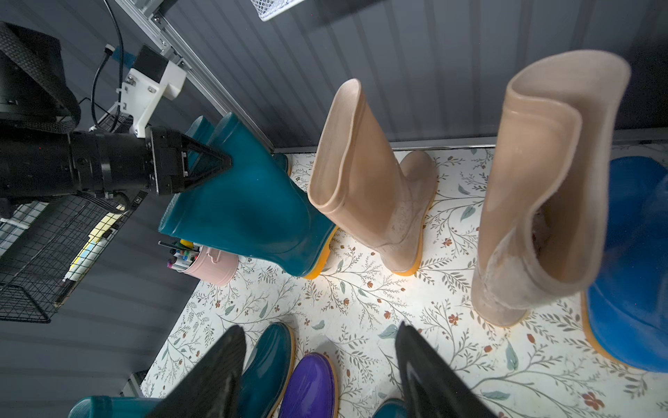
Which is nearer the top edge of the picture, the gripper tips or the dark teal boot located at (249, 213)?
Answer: the dark teal boot located at (249, 213)
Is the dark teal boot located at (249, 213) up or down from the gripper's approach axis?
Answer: down
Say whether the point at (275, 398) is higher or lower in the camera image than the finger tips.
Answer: lower
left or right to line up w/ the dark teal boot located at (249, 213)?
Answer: left
